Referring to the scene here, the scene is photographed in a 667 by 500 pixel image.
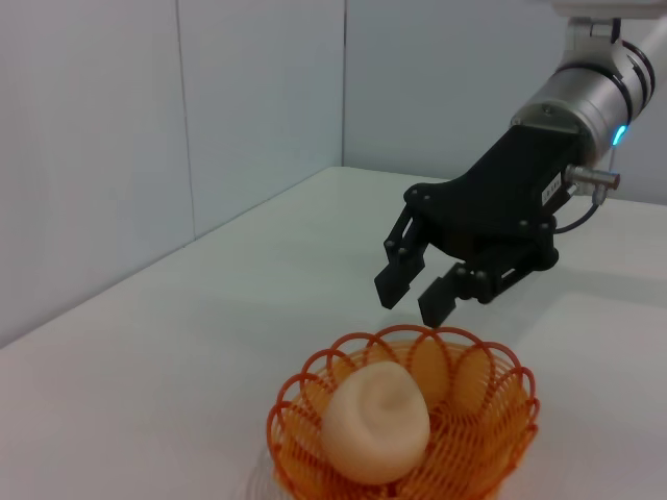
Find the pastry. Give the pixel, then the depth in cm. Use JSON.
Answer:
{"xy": [375, 422], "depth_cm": 33.4}

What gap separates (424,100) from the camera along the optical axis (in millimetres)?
901

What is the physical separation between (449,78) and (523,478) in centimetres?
63.4

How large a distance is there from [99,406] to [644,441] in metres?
0.34

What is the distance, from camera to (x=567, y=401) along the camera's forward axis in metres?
0.43

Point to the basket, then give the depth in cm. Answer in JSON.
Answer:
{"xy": [475, 458], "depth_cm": 36.0}

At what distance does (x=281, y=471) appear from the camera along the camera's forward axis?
12.13 inches

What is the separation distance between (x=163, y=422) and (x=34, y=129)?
22.9 centimetres

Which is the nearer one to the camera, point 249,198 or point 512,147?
point 512,147

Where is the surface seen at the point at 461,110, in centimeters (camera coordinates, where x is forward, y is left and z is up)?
(88.5, -18.7, 19.8)

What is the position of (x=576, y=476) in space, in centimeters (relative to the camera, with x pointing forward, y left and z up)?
(36.6, -14.3, -12.8)

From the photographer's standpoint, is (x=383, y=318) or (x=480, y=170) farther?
(x=383, y=318)

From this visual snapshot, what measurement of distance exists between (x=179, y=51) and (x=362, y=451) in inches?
16.61

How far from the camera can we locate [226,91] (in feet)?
2.21

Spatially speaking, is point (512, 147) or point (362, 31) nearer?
point (512, 147)

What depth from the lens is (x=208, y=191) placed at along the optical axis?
680 mm

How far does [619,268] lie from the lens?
643 mm

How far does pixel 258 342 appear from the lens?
0.49m

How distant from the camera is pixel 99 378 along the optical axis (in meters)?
0.44
